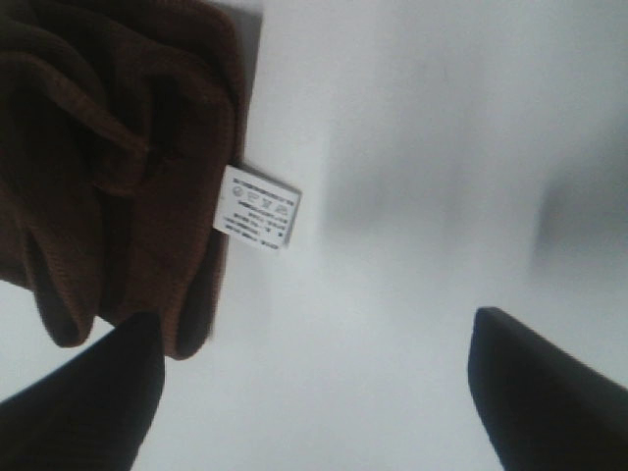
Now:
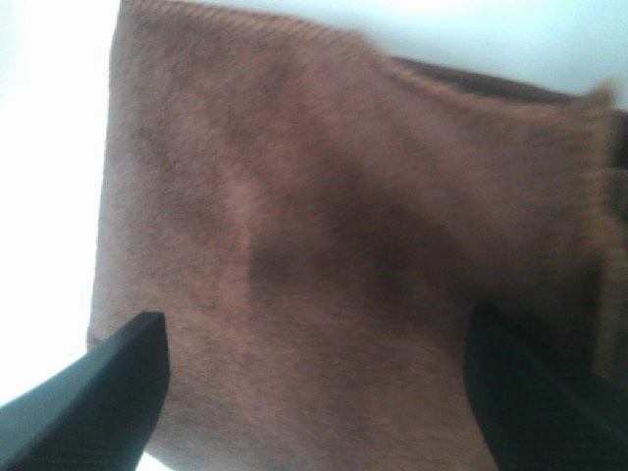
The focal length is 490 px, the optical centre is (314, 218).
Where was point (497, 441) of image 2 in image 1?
on the gripper
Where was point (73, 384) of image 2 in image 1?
on the gripper
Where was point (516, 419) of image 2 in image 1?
on the gripper
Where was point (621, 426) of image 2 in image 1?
on the gripper
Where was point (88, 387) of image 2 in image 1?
on the gripper
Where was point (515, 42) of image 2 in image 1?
out of view
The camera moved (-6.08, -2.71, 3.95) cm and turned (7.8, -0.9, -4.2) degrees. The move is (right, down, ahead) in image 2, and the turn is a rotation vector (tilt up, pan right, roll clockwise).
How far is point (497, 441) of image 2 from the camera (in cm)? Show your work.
Same point in image 1: it moves with the camera, so can't triangulate
Depth ~ 10.4 cm
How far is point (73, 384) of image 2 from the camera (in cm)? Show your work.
Same point in image 1: it moves with the camera, so can't triangulate
Depth ~ 8.4 cm
